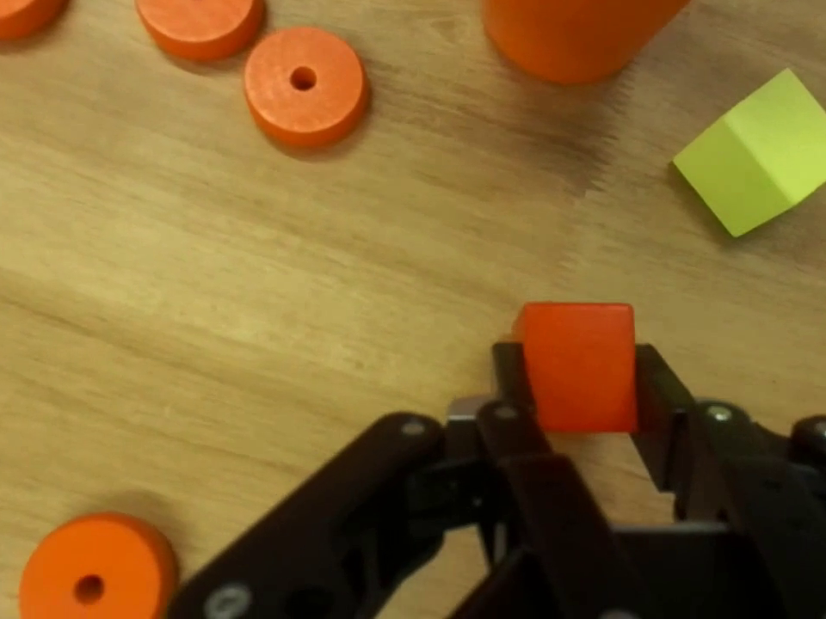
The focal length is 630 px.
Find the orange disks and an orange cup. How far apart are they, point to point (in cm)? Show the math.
Orange disks: at (322, 102), depth ≈ 19.1 cm
Orange cup: at (575, 36), depth ≈ 17.6 cm
Offset in the image plane ≈ 7.5 cm
Depth offset = 19.1 - 17.6 = 1.5 cm
Total distance = sqrt(offset in the image plane^2 + depth offset^2) = sqrt(7.5^2 + 1.5^2) = 7.6 cm
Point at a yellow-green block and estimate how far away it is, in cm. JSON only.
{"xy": [766, 154], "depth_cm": 18.4}
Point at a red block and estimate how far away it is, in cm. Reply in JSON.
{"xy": [579, 344], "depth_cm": 16.1}
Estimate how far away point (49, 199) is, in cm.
18.7
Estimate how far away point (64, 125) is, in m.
0.19
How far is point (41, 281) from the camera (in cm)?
18.3
